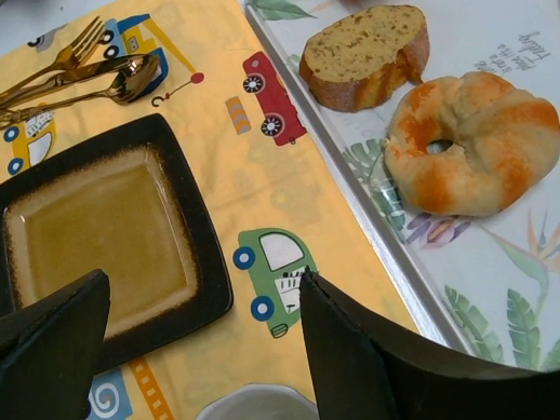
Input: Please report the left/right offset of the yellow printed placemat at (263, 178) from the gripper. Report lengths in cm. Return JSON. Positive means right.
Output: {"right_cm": 4.0}
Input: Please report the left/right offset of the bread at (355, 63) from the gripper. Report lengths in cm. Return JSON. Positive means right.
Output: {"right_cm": 11.4}
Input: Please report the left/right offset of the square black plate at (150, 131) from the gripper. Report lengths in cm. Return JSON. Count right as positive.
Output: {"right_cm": -5.8}
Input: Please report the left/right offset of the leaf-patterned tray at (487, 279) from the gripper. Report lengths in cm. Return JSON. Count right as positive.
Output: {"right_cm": 19.2}
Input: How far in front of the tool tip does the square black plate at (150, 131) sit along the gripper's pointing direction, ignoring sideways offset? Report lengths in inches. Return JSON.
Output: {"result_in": 8.9}
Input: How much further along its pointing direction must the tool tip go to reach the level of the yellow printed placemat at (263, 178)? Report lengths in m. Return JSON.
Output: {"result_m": 0.183}
